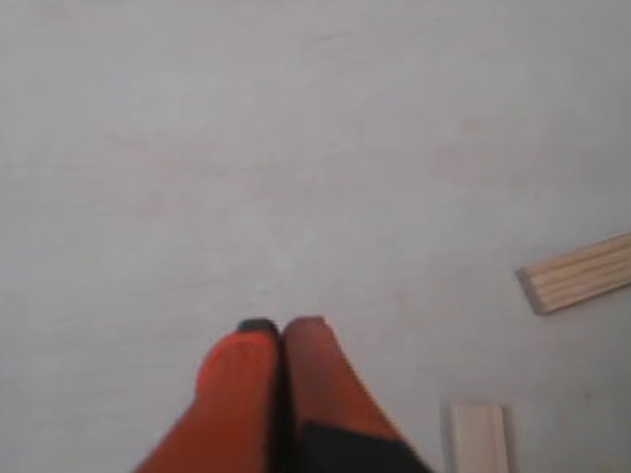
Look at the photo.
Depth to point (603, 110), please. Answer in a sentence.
It's about 343 mm away.

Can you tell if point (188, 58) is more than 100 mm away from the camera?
yes

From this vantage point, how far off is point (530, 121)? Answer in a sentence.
It's roughly 330 mm from the lens.

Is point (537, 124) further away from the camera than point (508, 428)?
yes

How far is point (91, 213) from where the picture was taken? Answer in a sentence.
The camera is 264 mm from point (91, 213).

